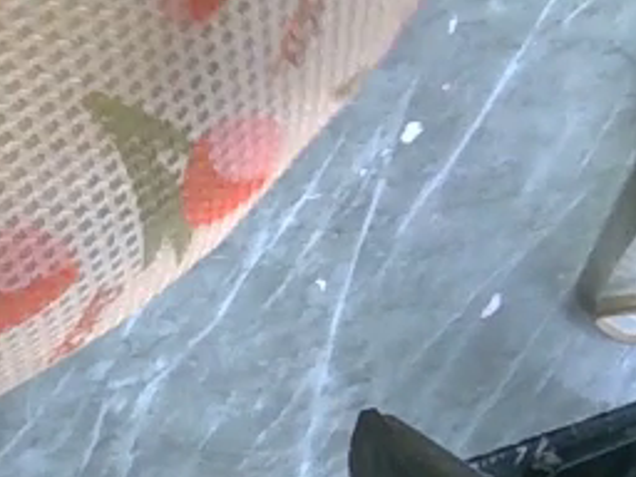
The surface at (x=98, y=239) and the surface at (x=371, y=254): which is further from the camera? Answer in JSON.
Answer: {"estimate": "surface at (x=371, y=254)"}
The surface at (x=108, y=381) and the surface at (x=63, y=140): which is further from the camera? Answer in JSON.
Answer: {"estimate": "surface at (x=108, y=381)"}
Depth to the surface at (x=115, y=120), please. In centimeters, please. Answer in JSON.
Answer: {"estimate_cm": 14.6}
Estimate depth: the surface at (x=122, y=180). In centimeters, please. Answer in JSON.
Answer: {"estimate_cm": 15.4}
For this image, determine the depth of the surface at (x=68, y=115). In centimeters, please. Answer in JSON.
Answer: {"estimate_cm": 13.8}
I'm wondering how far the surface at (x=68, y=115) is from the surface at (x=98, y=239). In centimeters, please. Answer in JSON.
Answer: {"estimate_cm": 2.6}
